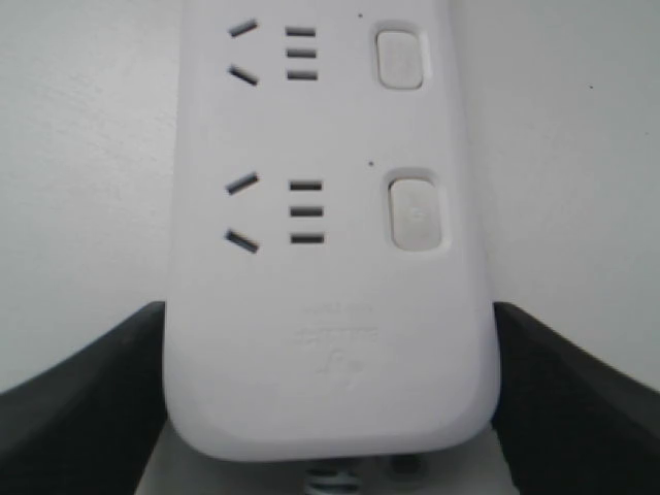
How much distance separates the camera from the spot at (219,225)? Approx. 106 millimetres
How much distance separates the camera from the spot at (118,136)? Approx. 144 millimetres
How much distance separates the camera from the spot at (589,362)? Approx. 88 millimetres
